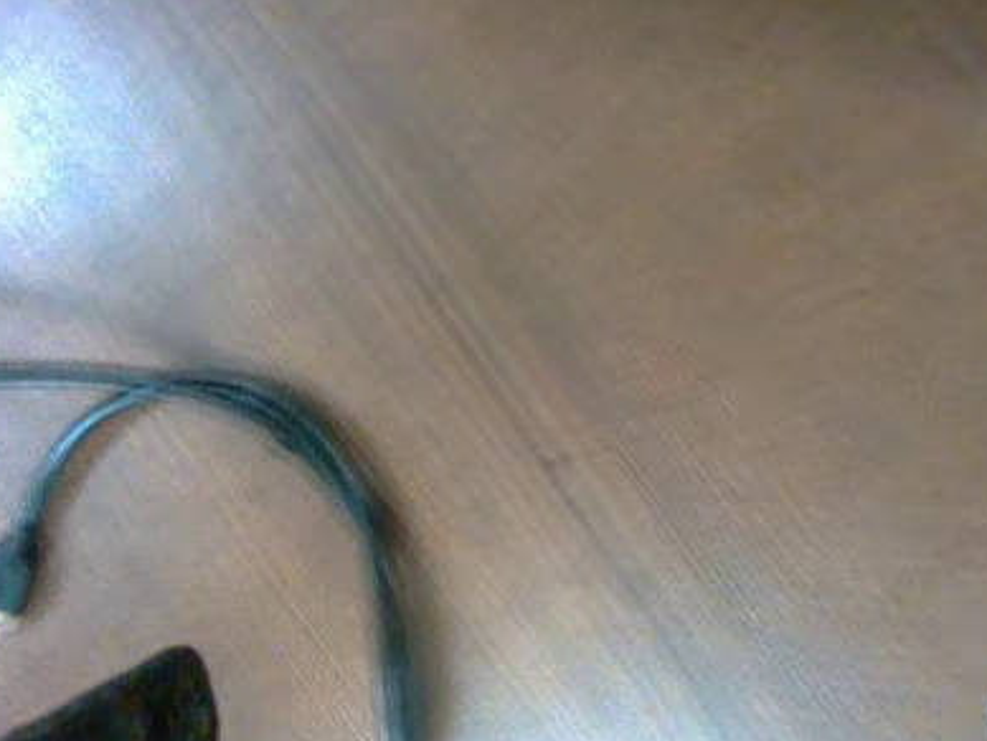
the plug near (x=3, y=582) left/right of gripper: Left
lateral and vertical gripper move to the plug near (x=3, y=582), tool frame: Left 19.6 cm; down 9.5 cm
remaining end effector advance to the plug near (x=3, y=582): 14.0 cm
